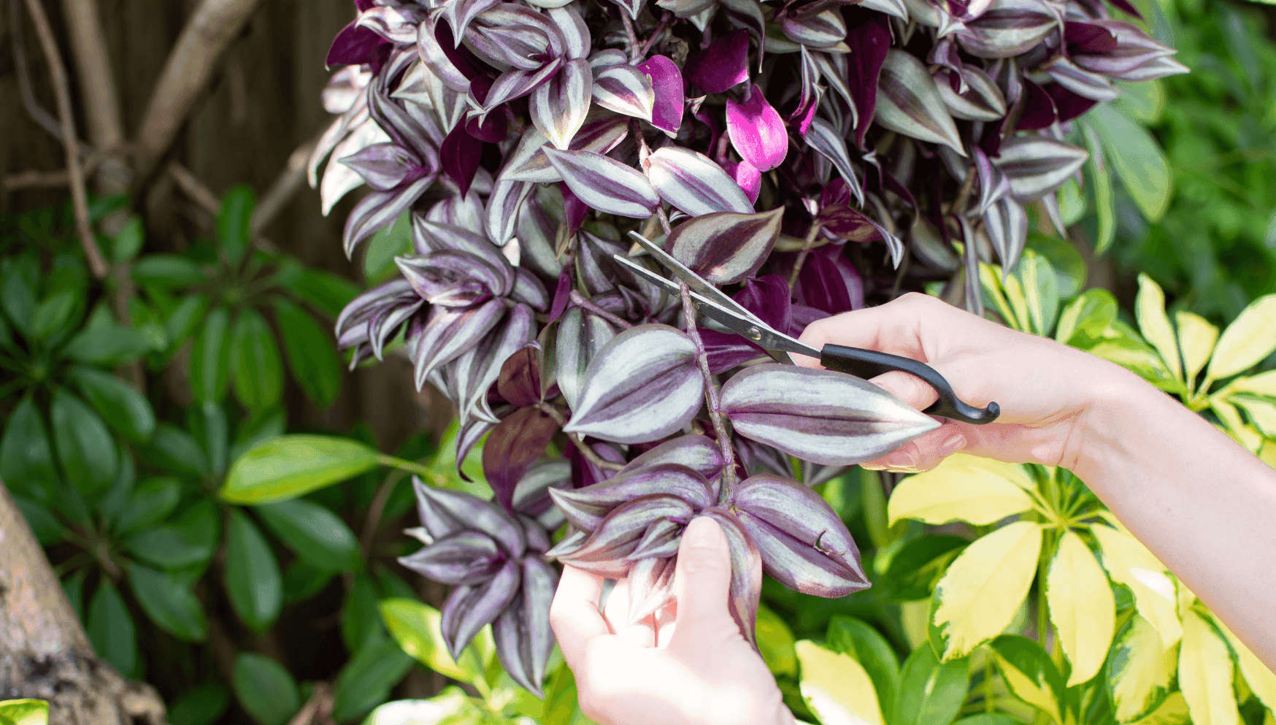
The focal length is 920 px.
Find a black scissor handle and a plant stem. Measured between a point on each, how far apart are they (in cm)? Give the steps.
Black scissor handle: pixel (914, 368), depth: about 32.2 cm
Plant stem: pixel (709, 393), depth: about 28.5 cm
Gap across the image: about 7.4 cm
Depth gap = 32.2 - 28.5 = 3.7 cm
Total distance = sqrt(gap across the image^2 + depth gap^2) = sqrt(7.4^2 + 3.7^2) = 8.3 cm
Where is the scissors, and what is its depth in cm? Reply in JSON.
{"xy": [785, 342], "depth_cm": 30.9}
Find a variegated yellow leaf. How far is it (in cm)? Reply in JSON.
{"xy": [1080, 607], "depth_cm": 37.6}
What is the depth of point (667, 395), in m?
0.275
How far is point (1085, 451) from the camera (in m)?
0.377
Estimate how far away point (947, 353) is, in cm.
35.1
